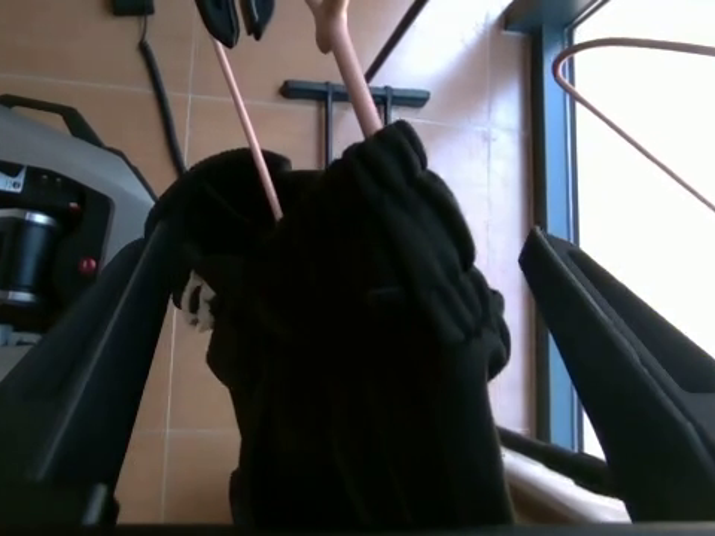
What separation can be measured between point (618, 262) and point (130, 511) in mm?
1396

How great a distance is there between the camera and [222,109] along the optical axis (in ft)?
3.972

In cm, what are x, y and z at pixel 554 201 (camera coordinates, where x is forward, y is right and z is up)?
(137.2, 53.8, 18.3)

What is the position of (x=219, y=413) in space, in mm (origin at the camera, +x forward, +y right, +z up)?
(1098, -325, -340)

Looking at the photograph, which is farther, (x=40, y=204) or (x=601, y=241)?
(x=601, y=241)

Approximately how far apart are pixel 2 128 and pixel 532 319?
131.0cm

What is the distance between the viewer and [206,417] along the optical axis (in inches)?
42.82

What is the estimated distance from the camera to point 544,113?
4.540 ft

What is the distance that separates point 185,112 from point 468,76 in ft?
2.532

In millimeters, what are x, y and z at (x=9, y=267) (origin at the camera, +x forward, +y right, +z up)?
(828, -647, 2)

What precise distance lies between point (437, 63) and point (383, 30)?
0.589ft

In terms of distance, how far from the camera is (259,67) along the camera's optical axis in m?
1.228

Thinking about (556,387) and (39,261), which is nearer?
(39,261)

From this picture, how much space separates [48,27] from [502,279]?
1325mm

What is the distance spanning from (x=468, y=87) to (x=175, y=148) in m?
0.807

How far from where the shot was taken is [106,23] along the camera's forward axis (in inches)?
45.09

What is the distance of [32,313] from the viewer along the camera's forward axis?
857 millimetres

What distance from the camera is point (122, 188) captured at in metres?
0.934

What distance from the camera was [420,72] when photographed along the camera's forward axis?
131.2cm

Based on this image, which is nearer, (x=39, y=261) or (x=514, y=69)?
(x=39, y=261)

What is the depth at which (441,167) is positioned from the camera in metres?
1.305
